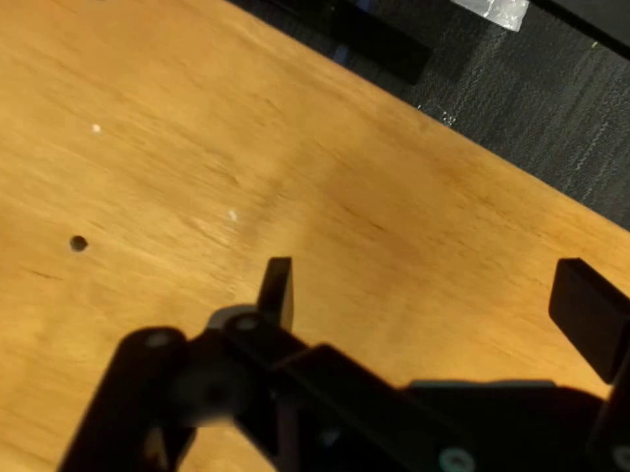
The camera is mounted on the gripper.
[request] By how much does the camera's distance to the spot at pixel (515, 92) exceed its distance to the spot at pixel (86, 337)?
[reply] With the spot at pixel (86, 337) set to zero depth, the spot at pixel (515, 92) sits at 73.3 centimetres.
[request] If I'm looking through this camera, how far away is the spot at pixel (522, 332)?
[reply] Looking through the camera, the spot at pixel (522, 332) is about 28.1 centimetres away.
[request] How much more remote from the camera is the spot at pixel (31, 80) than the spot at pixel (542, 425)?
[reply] Behind the spot at pixel (542, 425), at a greater camera distance, sits the spot at pixel (31, 80), by 16.9 centimetres.
